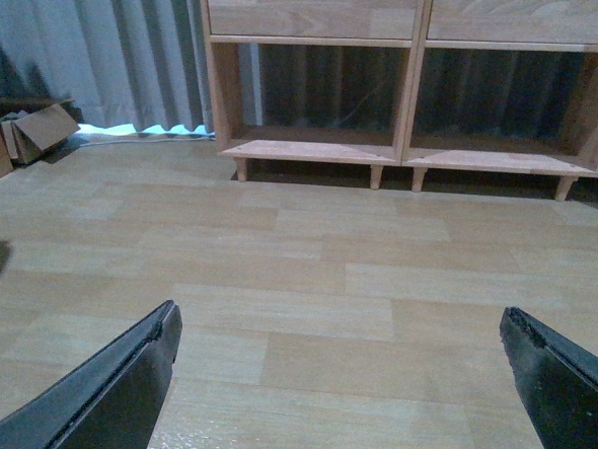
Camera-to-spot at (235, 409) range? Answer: 64.4 cm.
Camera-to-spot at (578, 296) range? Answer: 87.6 cm.
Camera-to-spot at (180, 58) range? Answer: 158.1 cm.
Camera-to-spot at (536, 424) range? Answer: 8.6 cm.
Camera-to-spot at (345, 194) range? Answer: 131.1 cm.
